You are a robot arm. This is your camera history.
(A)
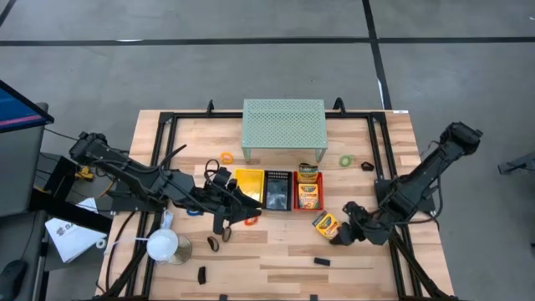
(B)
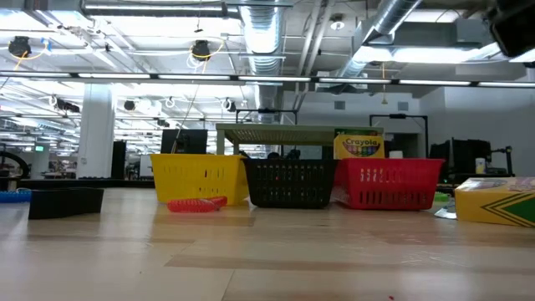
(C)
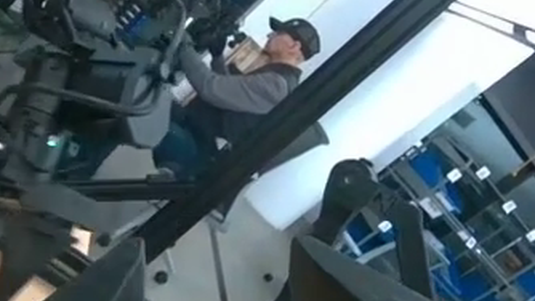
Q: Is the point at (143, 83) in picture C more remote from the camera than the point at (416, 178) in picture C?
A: No.
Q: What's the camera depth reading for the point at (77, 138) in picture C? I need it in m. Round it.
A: Roughly 0.4 meters.
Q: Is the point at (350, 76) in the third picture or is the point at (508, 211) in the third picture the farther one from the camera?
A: The point at (508, 211) in the third picture.
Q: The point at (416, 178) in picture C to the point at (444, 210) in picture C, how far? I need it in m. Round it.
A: Roughly 0.4 meters.
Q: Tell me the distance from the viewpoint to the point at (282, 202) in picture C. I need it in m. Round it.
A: Roughly 4.8 meters.
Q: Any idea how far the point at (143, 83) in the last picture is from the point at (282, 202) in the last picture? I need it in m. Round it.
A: Roughly 4.5 meters.
